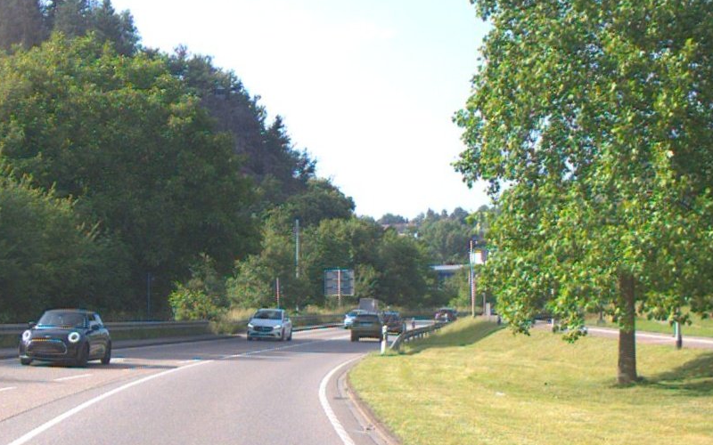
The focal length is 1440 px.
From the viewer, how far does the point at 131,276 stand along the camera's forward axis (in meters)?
67.2

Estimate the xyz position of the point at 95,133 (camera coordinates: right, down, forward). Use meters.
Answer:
(-11.67, -3.87, 64.08)

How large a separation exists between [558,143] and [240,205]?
3915 centimetres

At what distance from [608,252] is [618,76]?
11.7 feet

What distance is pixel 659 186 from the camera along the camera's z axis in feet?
95.0

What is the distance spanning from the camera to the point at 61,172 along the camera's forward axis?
206ft

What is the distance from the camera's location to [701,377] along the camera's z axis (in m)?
33.8

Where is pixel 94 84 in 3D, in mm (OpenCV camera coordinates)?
(-11922, -6025, 65356)

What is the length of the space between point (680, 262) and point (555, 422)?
9.35 meters

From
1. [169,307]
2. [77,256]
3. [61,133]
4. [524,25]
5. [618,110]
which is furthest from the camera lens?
[169,307]

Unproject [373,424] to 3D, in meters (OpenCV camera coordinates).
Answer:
(0.24, 2.66, 19.98)

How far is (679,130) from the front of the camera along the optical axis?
30428mm

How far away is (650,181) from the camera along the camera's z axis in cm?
2974

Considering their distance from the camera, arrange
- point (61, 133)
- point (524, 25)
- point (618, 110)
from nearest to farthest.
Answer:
1. point (618, 110)
2. point (524, 25)
3. point (61, 133)

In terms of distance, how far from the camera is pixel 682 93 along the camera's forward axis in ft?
94.9

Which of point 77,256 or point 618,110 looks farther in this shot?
point 77,256

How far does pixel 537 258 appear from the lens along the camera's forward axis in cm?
3056

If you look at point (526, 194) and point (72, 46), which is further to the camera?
point (72, 46)

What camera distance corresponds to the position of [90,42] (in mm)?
70549

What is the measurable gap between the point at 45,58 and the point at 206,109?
8295 mm

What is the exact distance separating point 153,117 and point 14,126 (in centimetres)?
1082

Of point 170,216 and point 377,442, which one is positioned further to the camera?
point 170,216

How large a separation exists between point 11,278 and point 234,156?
22457mm
